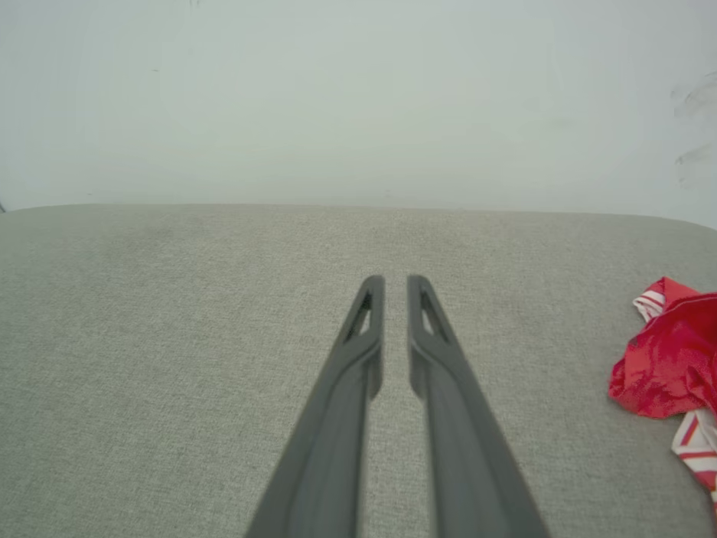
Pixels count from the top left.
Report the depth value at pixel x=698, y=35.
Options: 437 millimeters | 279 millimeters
437 millimeters
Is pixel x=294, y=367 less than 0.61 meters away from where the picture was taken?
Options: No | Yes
Yes
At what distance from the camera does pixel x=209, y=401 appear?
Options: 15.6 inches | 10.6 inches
10.6 inches
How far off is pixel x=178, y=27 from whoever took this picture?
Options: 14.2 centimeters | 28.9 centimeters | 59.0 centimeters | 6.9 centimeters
59.0 centimeters
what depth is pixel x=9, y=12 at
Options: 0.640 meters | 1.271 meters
0.640 meters
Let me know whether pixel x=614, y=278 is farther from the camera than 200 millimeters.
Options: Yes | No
Yes
